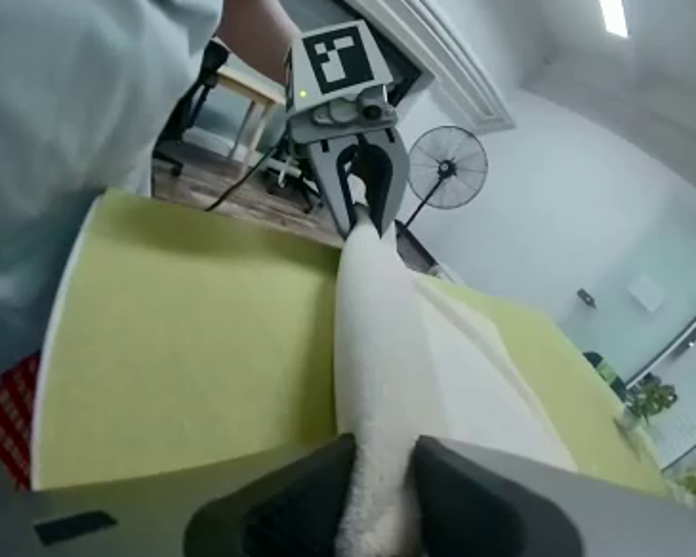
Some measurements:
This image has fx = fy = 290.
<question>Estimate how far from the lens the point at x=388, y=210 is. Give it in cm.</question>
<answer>Looks like 28 centimetres.</answer>
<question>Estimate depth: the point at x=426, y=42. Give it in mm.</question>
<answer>2300 millimetres from the camera.</answer>
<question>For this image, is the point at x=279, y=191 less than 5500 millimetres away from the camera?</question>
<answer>yes</answer>
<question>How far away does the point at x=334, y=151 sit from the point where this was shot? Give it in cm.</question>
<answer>Approximately 26 centimetres.</answer>
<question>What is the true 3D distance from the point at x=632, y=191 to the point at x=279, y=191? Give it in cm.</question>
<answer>approx 331 centimetres</answer>
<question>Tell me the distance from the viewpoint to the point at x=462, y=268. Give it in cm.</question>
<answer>The camera is 311 centimetres from the point at x=462, y=268.</answer>
